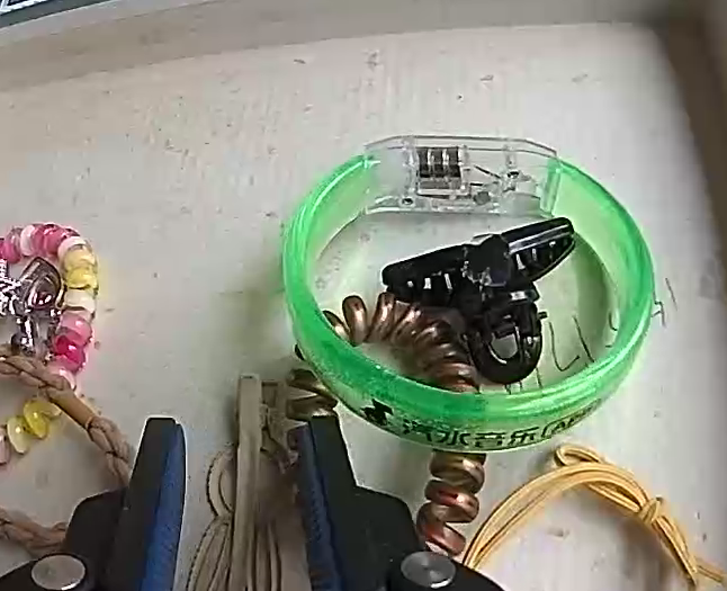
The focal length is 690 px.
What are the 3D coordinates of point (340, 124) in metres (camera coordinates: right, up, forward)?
(-0.006, 0.047, 0.190)

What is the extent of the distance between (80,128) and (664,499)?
202 millimetres

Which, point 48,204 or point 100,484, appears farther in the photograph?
point 48,204

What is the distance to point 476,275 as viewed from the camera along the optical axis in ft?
0.45

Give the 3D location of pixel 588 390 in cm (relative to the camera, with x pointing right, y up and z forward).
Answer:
(3.9, -1.6, 11.4)

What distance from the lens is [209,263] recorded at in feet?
0.58

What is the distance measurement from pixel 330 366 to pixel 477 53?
0.12 metres

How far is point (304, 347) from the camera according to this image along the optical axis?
0.419ft

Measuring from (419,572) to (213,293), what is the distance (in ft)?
0.35

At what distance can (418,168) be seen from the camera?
15.7 centimetres

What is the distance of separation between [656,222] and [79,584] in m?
0.14

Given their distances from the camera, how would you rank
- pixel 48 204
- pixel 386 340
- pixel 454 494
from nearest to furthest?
pixel 454 494 < pixel 386 340 < pixel 48 204

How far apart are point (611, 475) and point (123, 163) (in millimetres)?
161

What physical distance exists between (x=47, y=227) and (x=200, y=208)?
4.5 cm

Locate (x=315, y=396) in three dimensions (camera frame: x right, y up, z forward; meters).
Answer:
(-0.010, -0.021, 0.141)

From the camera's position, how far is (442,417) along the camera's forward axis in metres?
0.11

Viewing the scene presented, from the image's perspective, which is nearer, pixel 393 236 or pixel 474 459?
pixel 474 459

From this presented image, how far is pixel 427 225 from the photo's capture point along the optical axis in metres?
0.17

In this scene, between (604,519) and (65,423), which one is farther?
(65,423)

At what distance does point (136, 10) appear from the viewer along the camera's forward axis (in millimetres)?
202

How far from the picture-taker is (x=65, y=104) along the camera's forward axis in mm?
221

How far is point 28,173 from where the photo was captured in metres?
0.21

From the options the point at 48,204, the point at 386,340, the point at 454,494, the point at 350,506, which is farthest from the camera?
the point at 48,204
